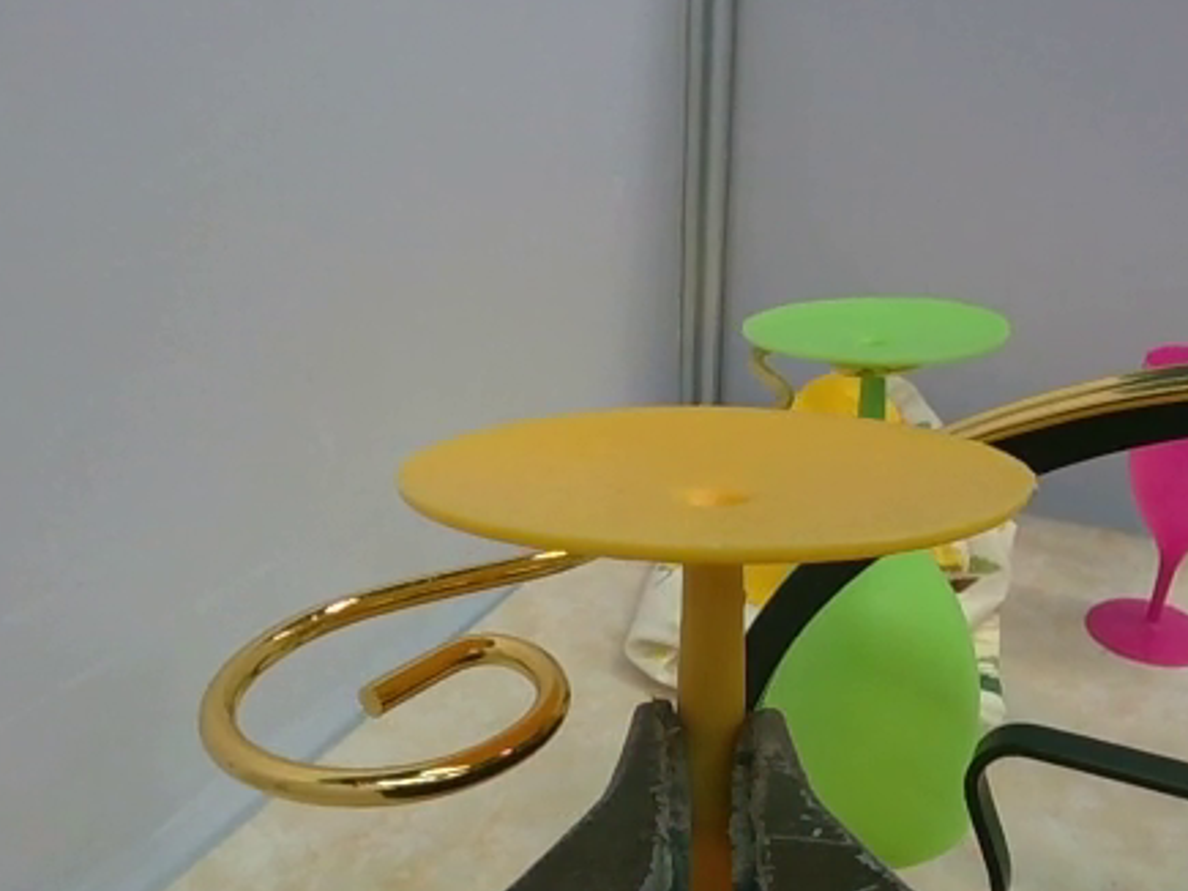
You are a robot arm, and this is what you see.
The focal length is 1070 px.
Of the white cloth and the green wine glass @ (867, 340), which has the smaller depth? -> the green wine glass
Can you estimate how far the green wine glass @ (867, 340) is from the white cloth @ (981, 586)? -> about 14.3 inches
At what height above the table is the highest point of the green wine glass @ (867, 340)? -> about 10.0 inches
